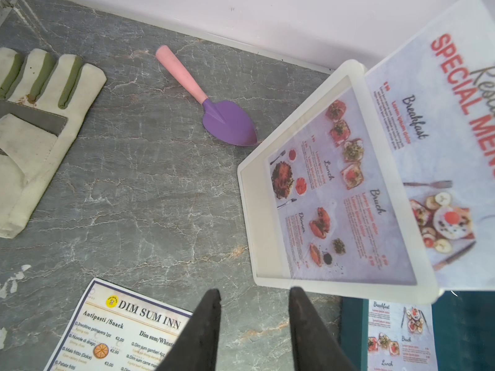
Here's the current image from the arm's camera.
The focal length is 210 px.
Which side of the glove near (15, 129), right or left from the camera's view, can a gripper come in from sideways with no risk of bumping the purple trowel near (228, 122)? left
From the camera, which is not to the left of the other, the purple trowel near (228, 122) or the glove near (15, 129)? the purple trowel
